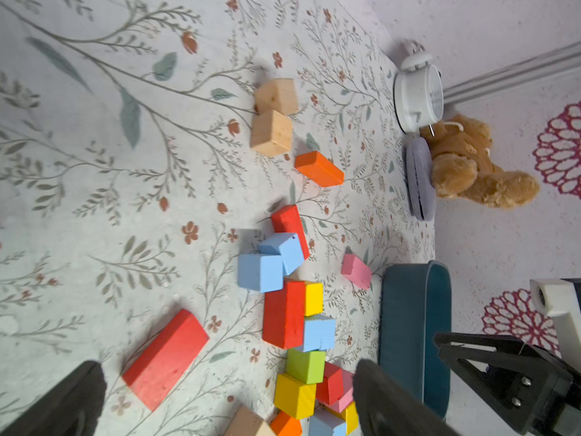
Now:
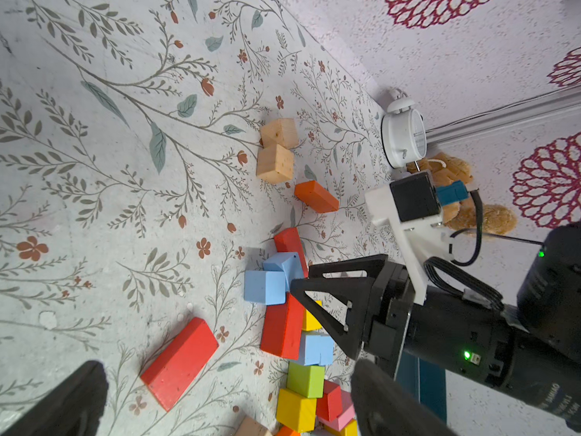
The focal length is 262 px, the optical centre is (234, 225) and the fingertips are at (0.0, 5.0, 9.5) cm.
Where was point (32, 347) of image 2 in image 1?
out of view
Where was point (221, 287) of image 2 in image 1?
[212, 274]
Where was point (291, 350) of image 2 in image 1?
[289, 337]
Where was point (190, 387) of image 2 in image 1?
[179, 382]
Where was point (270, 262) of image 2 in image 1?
[266, 244]
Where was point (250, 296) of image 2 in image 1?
[244, 282]
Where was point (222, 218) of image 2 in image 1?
[211, 198]
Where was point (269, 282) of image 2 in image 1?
[264, 268]
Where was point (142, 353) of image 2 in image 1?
[123, 351]
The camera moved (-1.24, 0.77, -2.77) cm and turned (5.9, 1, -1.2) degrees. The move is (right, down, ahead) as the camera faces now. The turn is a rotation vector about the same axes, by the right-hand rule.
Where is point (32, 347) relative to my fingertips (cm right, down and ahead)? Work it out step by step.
Match in image 1: out of view, so can't triangulate
Depth by eye ≈ 15.5 cm
Right of the camera ≈ -12.0 cm
Down from the camera ≈ 6.8 cm
Offset = (right, down, depth) - fingertips = (-12.0, 6.8, 15.5) - (0.0, 5.0, 9.5) = (-12.0, 1.8, 6.0) cm
Between the fingers? no
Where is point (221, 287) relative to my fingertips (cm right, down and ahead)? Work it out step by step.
Match in image 1: (212, 274)
Lens distortion: small
Corrected for the turn = (212, 274) rotated by (-5.9, -1, 1.2) degrees = (205, 302)
Shift in x = 205 - 221 = -16 px
Pixels from centre = 205 - 234 = -29 px
Depth = (focal length × move right - pixels from centre × move ahead) / shift = (262 × (-1.24) - (-29) × (-2.77)) / (-16) = (-324.88 - 80.33) / (-16) = -405.21 / (-16) = 25.3 cm
Right of the camera ≈ -1.2 cm
Down from the camera ≈ 5.6 cm
Offset = (right, down, depth) - fingertips = (-1.2, 5.6, 25.3) - (0.0, 5.0, 9.5) = (-1.2, 0.6, 15.8) cm
Between the fingers? no
